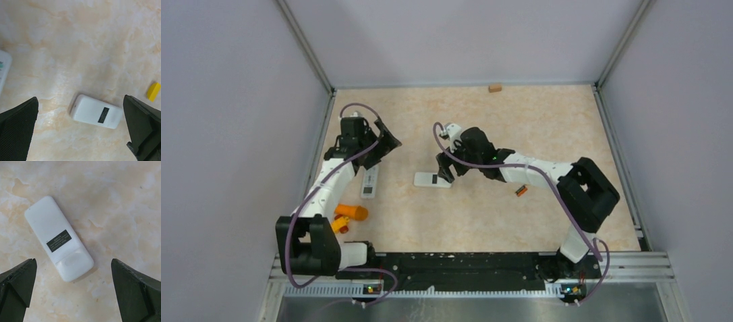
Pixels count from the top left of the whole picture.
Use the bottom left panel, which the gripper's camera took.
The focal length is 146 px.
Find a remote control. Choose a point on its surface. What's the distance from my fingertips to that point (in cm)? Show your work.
Where the fingertips would meet: pixel (72, 262), depth: about 14.9 cm
Remote control: pixel (58, 238), depth: about 21.8 cm
Forward = object depth - fingertip depth = 21.8 - 14.9 = 6.9 cm
Right of the fingertips: about -2.3 cm
Down from the fingertips: about -2.7 cm
Total distance = sqrt(forward^2 + right^2 + down^2) = sqrt(6.9^2 + (-2.3)^2 + (-2.7)^2) = 7.8 cm
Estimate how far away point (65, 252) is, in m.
0.215
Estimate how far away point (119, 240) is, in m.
0.220
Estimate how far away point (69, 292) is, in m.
0.228
